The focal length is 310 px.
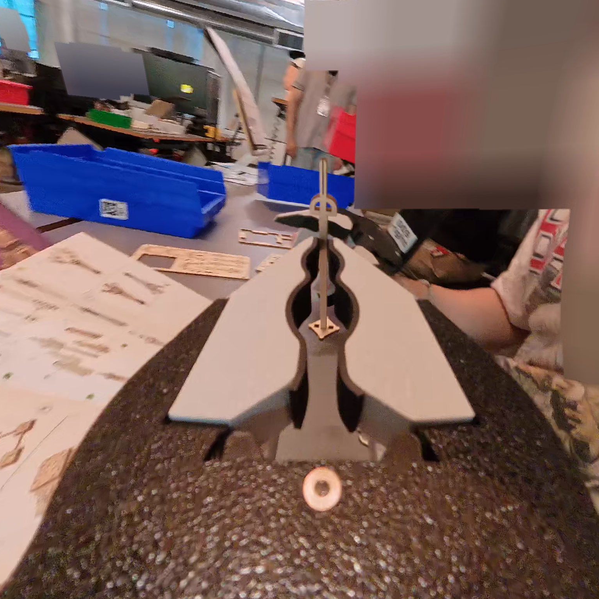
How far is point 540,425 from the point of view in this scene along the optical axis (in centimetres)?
6.2

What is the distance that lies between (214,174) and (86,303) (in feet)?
1.66

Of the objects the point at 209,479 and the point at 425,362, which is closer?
the point at 209,479

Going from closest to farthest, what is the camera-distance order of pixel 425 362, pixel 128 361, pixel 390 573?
pixel 390 573
pixel 425 362
pixel 128 361

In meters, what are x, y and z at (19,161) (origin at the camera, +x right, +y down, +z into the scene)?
(-0.433, -0.220, 0.509)

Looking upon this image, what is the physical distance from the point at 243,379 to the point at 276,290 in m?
0.03

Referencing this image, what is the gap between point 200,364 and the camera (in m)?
0.08

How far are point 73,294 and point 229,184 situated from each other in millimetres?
975

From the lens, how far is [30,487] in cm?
19.1

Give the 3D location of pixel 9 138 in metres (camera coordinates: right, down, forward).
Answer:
(-3.642, -2.068, 4.121)

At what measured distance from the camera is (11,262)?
0.29 meters

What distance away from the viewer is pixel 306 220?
0.30m

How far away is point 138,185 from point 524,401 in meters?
0.59

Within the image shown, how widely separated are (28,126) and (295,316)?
213.70 inches

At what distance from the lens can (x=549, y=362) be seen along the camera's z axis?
1.096ft

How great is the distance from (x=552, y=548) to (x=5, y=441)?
10.39 inches

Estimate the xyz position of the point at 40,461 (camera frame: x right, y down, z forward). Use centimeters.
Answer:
(-14.6, 9.0, 20.1)

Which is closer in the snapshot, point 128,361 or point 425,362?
point 425,362

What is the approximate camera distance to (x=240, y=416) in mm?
68

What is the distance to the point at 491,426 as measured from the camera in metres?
0.06

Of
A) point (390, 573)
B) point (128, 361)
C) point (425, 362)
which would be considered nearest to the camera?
point (390, 573)

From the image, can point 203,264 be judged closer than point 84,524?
No

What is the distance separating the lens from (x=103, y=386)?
0.25m
